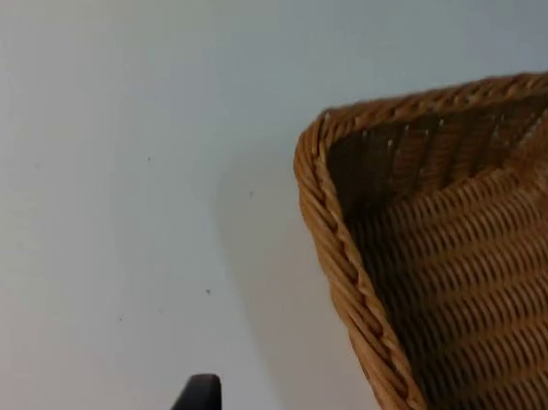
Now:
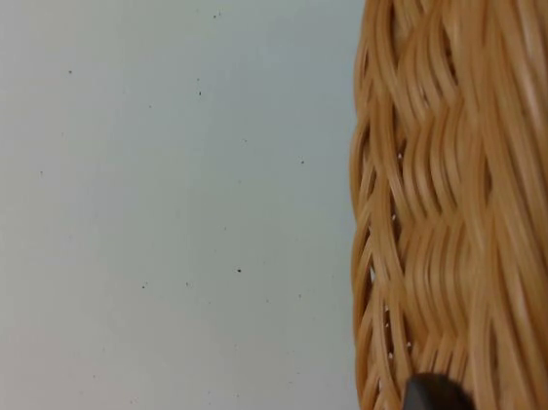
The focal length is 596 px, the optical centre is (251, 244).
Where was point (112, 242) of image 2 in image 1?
[95, 284]
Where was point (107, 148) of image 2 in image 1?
[80, 207]
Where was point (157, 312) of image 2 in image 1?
[145, 337]
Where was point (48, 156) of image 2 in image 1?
[29, 223]
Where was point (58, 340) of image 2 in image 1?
[57, 375]
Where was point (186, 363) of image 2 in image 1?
[180, 379]
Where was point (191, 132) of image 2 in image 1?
[152, 180]
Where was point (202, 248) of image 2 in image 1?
[178, 275]
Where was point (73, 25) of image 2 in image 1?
[38, 118]
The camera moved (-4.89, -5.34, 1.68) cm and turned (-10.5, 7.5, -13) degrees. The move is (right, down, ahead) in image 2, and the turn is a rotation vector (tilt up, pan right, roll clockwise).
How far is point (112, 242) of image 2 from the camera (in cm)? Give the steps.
In image 1: (95, 284)
Lens distortion: small
With the camera's turn undone = (95, 284) rotated by (10.5, -7.5, 13) degrees = (14, 127)
Disparity in y = 127 - 242 = -115 px
Pixels from centre = 127 - 244 = -117 px
Depth = (focal length × move down - pixels from centre × move ahead) / disparity = (596 × (-5.34) - (-117) × 1.68) / (-115) = (-3182.64 - (-196.56)) / (-115) = -2986.08 / (-115) = 26.0 cm
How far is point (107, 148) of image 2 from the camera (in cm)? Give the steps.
In image 1: (80, 207)
Lens distortion: small
With the camera's turn undone = (80, 207) rotated by (10.5, -7.5, 13) degrees = (11, 40)
Disparity in y = 40 - 148 = -108 px
Pixels from centre = 40 - 244 = -204 px
Depth = (focal length × move down - pixels from centre × move ahead) / disparity = (596 × (-5.34) - (-204) × 1.68) / (-108) = (-3182.64 - (-342.72)) / (-108) = -2839.92 / (-108) = 26.3 cm
